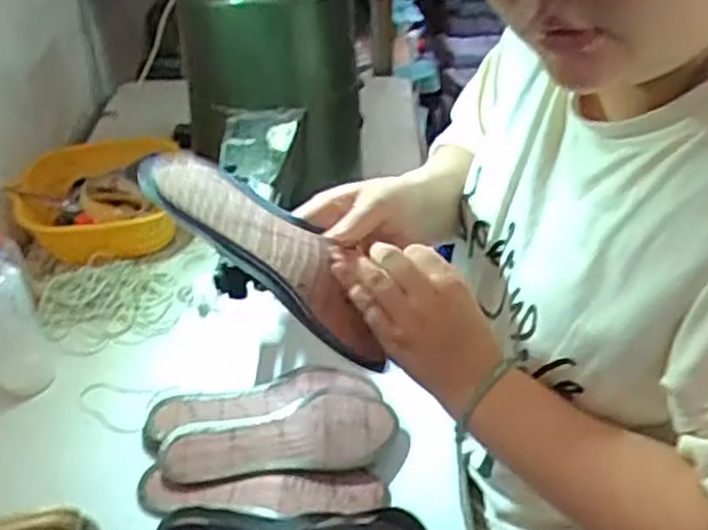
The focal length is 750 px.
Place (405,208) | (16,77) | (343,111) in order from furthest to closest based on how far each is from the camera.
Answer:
(16,77) > (343,111) > (405,208)

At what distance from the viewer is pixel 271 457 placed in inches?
26.02

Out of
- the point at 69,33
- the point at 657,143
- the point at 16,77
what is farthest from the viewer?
the point at 69,33

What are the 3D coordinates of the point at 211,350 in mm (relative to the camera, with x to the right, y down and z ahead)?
(-162, 97, 853)

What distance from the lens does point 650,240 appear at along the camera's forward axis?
1.514 ft

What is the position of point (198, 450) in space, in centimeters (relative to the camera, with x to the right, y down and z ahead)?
(-14.0, 16.7, 67.1)

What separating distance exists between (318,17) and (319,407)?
0.43 metres

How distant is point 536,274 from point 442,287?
76mm

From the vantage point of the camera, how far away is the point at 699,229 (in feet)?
1.41

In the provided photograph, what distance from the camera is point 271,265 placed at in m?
0.53

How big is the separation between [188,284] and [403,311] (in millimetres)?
461

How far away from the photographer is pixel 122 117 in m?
1.27

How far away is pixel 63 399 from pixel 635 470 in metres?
0.56

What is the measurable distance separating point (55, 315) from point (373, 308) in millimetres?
502

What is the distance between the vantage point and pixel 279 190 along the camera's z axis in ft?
2.53

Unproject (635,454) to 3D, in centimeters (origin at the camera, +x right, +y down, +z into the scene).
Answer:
(18.6, 12.5, 49.4)

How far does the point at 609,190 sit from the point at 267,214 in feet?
0.81

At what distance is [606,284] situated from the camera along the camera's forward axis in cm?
49.1

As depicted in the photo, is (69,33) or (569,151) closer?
(569,151)

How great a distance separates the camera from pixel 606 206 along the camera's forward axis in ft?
1.65

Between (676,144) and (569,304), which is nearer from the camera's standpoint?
(676,144)

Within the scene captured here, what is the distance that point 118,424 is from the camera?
2.452ft

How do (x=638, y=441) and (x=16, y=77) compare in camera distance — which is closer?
(x=638, y=441)
